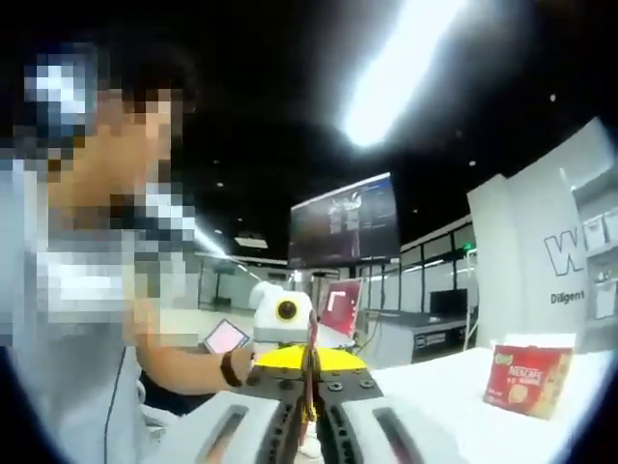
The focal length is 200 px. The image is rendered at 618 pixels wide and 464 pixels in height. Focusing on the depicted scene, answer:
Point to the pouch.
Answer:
(310,372)

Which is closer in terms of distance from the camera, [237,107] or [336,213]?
[336,213]

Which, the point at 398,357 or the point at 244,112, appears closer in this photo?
the point at 244,112

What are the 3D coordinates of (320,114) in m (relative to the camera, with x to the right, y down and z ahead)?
(0.093, -1.289, 1.629)

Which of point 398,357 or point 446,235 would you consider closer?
point 398,357

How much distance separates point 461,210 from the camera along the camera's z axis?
9.000 ft

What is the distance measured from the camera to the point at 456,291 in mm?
2589

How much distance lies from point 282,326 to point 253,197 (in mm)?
3193

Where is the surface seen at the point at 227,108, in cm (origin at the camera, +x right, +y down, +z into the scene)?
(-81.8, -140.1, 154.2)

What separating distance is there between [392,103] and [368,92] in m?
0.234

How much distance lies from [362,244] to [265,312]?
0.589 meters

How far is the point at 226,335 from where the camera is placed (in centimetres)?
91.8

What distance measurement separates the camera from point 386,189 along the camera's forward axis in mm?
710

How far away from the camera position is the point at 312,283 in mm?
6252

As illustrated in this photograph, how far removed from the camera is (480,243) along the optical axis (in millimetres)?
2014

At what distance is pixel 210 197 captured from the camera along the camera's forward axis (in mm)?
3142

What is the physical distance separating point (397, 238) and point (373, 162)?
1909mm

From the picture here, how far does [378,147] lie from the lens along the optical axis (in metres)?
1.963
